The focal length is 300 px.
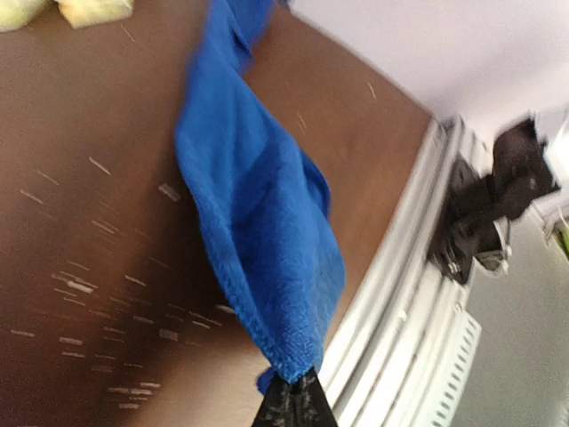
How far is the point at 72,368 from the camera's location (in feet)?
0.493

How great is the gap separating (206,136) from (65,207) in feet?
0.429

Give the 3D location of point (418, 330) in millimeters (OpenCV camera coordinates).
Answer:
(121, 104, 258)

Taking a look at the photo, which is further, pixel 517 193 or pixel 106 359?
pixel 517 193

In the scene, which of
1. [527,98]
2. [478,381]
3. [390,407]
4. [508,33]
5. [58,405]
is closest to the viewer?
[58,405]

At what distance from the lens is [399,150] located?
34.3 centimetres

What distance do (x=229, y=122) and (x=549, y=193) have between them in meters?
0.313

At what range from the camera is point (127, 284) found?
18.7cm

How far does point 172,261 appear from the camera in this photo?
206mm

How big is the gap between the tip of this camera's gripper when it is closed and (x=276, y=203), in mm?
103

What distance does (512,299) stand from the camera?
1.081 ft

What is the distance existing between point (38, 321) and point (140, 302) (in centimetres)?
8.3

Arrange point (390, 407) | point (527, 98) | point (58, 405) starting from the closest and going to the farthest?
point (58, 405), point (390, 407), point (527, 98)

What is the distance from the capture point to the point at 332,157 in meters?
0.297

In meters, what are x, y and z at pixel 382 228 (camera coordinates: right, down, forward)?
(0.090, 0.005, 0.287)

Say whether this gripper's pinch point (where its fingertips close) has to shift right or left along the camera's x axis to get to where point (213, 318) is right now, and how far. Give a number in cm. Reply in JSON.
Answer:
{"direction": "left", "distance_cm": 5.7}

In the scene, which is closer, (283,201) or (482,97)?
(283,201)

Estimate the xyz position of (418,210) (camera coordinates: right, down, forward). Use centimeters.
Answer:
(14.2, -1.4, 31.7)

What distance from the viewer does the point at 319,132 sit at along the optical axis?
30.4 centimetres

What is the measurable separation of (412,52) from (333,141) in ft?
0.815

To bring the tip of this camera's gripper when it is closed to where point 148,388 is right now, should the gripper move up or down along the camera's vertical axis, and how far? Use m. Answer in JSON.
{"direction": "down", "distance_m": 0.060}

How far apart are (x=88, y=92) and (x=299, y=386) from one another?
0.301 meters

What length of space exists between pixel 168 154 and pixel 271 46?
0.683 ft

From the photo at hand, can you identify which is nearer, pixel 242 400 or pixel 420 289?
pixel 242 400

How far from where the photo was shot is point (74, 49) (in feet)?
0.765

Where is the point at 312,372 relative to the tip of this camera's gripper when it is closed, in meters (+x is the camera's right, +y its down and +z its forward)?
(0.005, -0.007, -0.010)

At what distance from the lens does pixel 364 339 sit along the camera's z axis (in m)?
0.237
